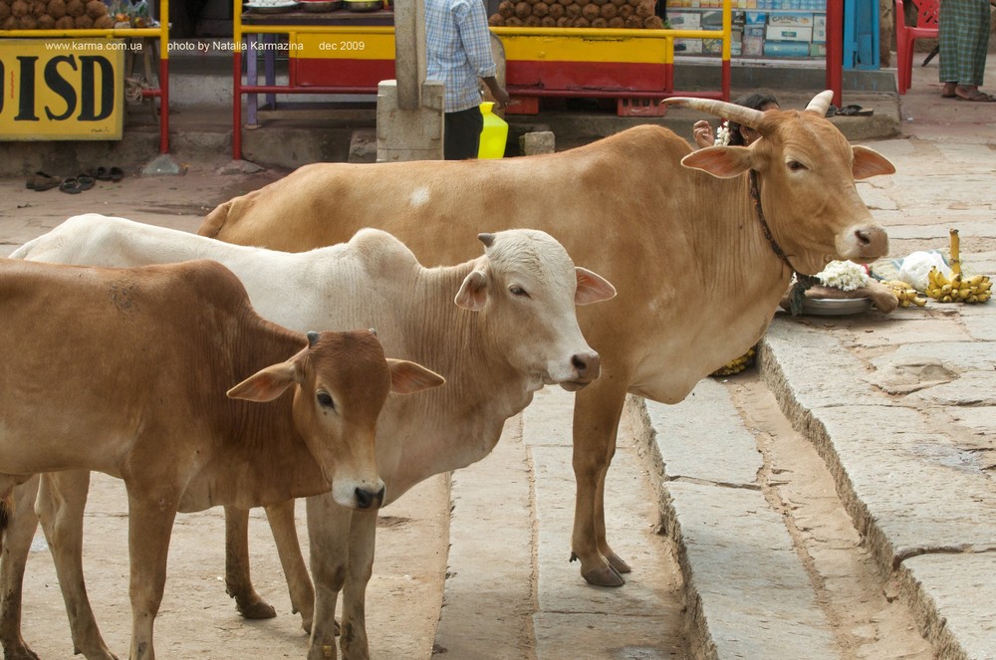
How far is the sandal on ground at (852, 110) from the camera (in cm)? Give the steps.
Endpoints: (837, 110), (873, 110)
Actual span: about 36.5 cm
Span in the image = 873 - 837 = 36 px
Focal length: about 1310 px
Distance = focal length * actual span / span in the image = 1310 * 36.5 / 36 = 1328.2 cm
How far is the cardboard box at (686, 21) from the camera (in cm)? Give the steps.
Endpoints: (666, 21), (700, 21)
Actual span: about 36.7 cm
Span in the image = 700 - 666 = 34 px
Distance = focal length * actual span / span in the image = 1310 * 36.7 / 34 = 1414.0 cm
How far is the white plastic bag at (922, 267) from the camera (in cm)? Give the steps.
Endpoints: (903, 281), (942, 255)
Actual span: about 29.2 cm
Span in the image = sqrt((942 - 903)^2 + (281 - 255)^2) = 47 px
Distance = focal length * actual span / span in the image = 1310 * 29.2 / 47 = 813.9 cm
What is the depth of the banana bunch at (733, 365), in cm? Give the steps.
Endpoints: (713, 377), (756, 350)
Actual span: about 29.3 cm
Span in the image = sqrt((756 - 713)^2 + (377 - 350)^2) = 51 px
Distance = focal length * actual span / span in the image = 1310 * 29.3 / 51 = 752.6 cm
